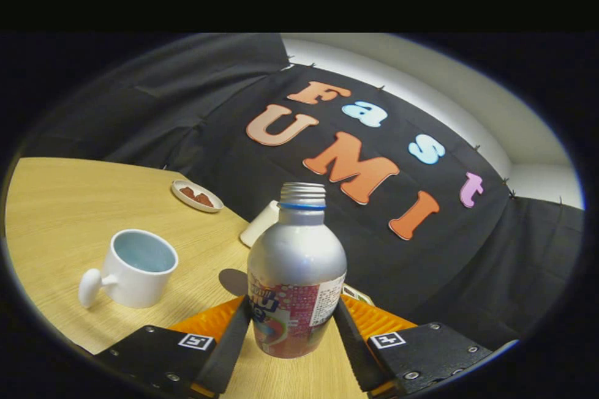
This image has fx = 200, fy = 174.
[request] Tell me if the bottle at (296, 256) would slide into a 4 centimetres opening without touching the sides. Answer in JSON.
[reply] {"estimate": false}
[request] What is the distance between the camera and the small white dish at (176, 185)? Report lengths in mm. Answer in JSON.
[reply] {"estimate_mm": 625}
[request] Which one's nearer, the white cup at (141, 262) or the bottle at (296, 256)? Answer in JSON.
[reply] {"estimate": "bottle"}
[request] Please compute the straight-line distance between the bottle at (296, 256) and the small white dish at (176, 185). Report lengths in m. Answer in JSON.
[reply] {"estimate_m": 0.683}
